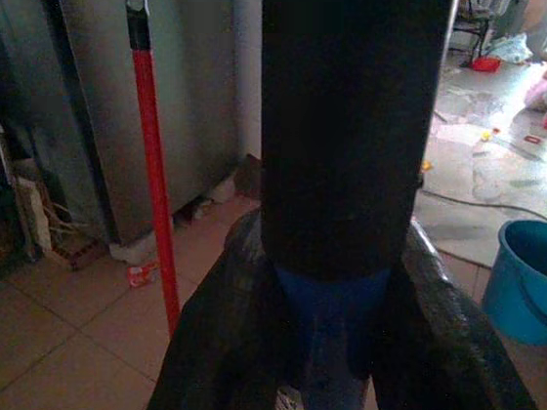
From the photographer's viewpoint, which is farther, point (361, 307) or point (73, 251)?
point (73, 251)

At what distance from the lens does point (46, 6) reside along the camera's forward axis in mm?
809

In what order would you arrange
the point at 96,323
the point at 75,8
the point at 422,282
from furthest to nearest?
the point at 96,323, the point at 75,8, the point at 422,282

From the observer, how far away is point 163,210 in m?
0.512

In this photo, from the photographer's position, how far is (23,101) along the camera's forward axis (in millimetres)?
1012

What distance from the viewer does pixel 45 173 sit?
1.141 metres

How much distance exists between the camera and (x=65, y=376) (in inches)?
35.78

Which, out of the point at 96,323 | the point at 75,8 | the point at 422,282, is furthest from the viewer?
the point at 96,323

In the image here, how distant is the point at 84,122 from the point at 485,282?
1210 millimetres

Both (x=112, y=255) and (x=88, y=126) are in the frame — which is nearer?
(x=88, y=126)

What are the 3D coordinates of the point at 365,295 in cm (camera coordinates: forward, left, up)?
(6.6, -1.6, -1.5)

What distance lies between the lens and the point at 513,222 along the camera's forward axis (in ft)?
3.468

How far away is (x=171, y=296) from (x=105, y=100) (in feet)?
1.907

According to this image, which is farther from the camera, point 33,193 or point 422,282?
point 33,193

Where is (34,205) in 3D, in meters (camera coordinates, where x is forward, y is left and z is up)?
(1.098, 0.651, -0.001)

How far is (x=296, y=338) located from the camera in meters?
0.072

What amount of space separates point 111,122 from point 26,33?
248 millimetres

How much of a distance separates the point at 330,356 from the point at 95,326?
1.086 m

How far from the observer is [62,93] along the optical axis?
3.009 feet

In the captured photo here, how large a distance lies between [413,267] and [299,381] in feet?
0.106

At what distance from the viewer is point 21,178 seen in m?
1.079

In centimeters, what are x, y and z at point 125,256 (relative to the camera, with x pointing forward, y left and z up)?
(119.0, 43.6, -15.1)

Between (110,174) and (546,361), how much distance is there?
1203 mm
